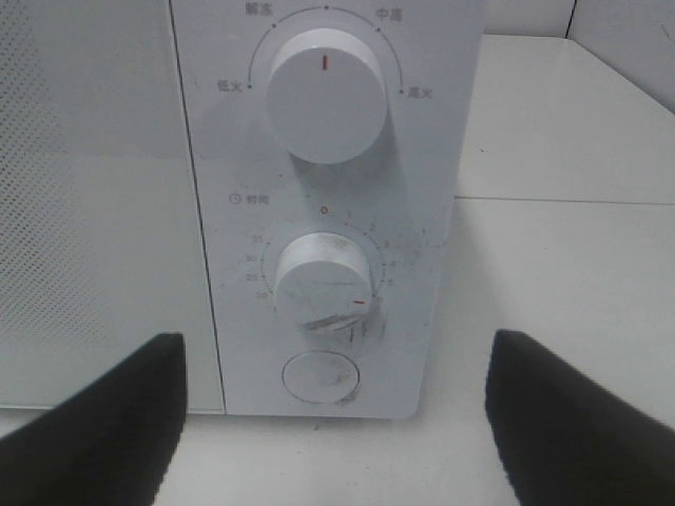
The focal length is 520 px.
The left/right displacement of the round button at pixel [322, 377] relative to the tool tip is 0.5 cm left.
The round button at pixel [322, 377] lies ahead of the gripper tips, along the gripper axis, by 10.3 cm.
